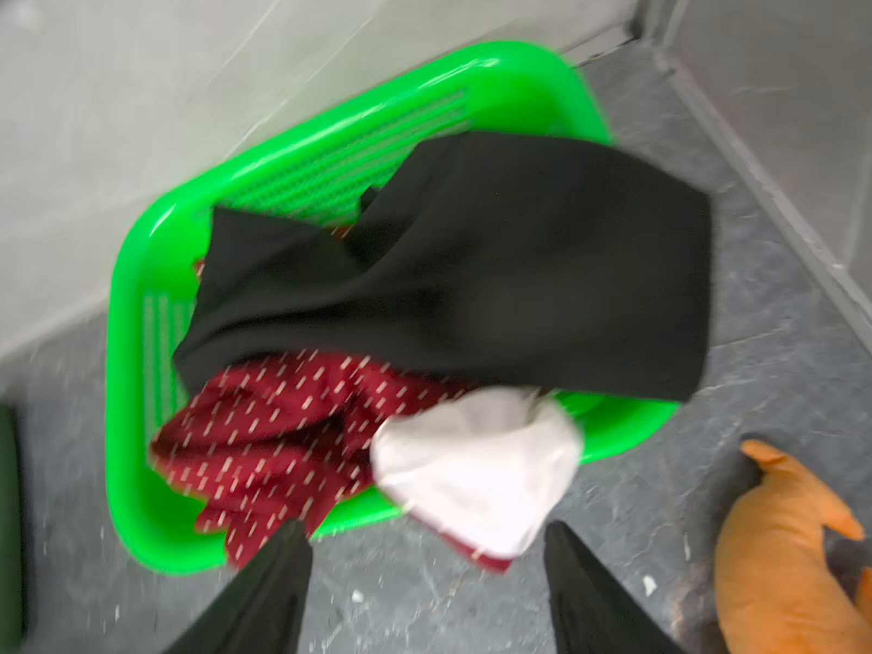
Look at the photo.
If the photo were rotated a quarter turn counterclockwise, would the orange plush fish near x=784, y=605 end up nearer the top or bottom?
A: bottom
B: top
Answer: B
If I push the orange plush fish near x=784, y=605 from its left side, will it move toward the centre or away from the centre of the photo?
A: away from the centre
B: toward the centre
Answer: A
